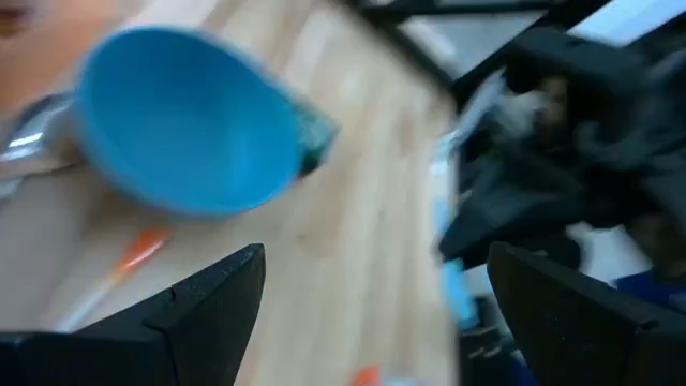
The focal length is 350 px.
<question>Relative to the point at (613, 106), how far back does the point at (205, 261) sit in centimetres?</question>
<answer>Around 12.1 cm.</answer>
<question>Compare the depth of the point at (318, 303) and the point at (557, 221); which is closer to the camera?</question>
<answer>The point at (557, 221).</answer>
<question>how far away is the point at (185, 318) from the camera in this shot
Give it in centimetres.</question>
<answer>Around 6.4 cm.</answer>
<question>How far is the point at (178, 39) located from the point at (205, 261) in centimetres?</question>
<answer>Around 16.9 cm.</answer>
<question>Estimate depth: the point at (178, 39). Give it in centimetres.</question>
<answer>Around 25.6 cm.</answer>
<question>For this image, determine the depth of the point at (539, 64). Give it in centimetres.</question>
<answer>Around 16.1 cm.</answer>
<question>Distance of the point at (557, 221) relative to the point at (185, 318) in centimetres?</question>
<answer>Around 20.5 cm.</answer>
